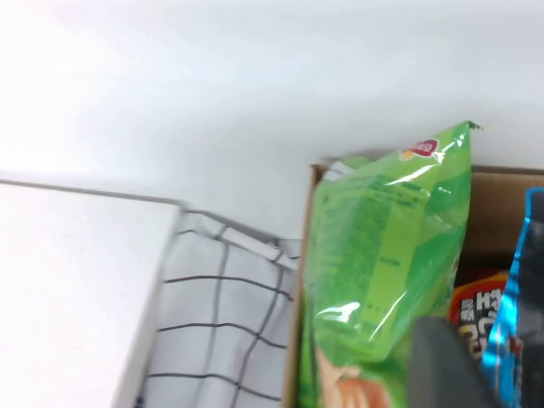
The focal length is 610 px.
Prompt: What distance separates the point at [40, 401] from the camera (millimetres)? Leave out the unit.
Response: 422

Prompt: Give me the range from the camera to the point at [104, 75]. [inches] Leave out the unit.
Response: 14.9

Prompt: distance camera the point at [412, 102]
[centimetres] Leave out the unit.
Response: 34.9

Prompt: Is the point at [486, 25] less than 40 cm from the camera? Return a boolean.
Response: true

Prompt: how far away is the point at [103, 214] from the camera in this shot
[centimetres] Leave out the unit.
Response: 51.1

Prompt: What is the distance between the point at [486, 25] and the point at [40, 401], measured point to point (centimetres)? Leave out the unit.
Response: 36.6

